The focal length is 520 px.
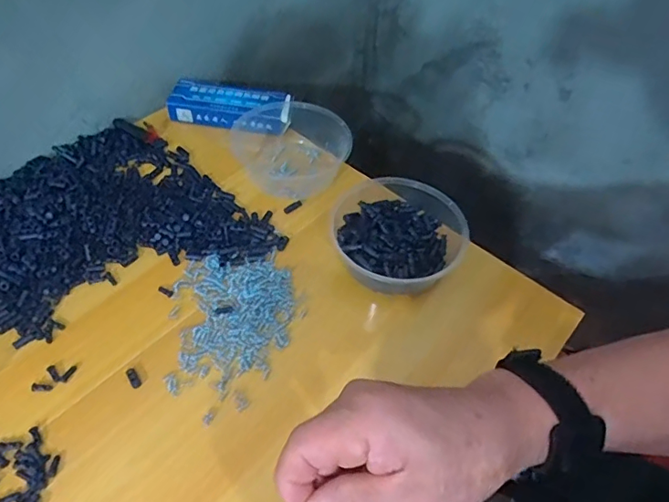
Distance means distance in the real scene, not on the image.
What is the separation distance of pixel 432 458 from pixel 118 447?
30.3 centimetres

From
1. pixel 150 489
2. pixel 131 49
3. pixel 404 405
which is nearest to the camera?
pixel 404 405

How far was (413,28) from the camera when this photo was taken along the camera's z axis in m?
0.88

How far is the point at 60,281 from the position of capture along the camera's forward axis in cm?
51.7

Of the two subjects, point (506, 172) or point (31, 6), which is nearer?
point (31, 6)

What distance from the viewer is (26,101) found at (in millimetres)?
584

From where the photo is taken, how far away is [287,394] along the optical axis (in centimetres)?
46.7

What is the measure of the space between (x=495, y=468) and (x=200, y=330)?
1.055ft

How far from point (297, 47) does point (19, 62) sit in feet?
1.47

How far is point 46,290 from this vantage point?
1.670 feet

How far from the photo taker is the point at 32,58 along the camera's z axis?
1.858 ft

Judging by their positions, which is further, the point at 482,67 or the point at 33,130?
the point at 482,67

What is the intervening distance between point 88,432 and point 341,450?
0.29 m

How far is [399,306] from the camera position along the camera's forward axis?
0.53m

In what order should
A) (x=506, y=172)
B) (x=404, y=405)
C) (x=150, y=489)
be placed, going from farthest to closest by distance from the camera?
(x=506, y=172), (x=150, y=489), (x=404, y=405)

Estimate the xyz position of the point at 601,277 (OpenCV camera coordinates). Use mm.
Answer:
(493, 50, 955)

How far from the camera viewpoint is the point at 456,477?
0.25 meters

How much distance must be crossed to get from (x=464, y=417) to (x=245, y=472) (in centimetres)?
23.6

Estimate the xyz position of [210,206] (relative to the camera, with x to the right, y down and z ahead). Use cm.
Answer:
(-14.3, -5.1, 59.5)

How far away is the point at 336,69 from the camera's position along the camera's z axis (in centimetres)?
98.3

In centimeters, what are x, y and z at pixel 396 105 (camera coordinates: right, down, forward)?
(12.2, -28.7, 101.8)

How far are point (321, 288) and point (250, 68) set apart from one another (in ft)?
1.46

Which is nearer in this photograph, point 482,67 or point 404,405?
point 404,405
